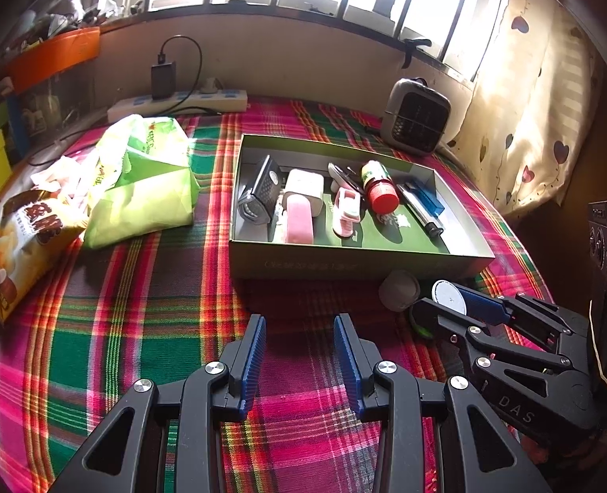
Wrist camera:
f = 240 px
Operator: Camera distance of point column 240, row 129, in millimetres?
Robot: About 305 millimetres
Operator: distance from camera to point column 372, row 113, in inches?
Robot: About 20.7 inches
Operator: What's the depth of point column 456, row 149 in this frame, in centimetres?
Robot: About 55.4 centimetres
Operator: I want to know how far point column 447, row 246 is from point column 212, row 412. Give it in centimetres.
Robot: About 25.8 centimetres
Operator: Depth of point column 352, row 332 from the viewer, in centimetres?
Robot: About 10.0 centimetres
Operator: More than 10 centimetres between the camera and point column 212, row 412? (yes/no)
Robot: No
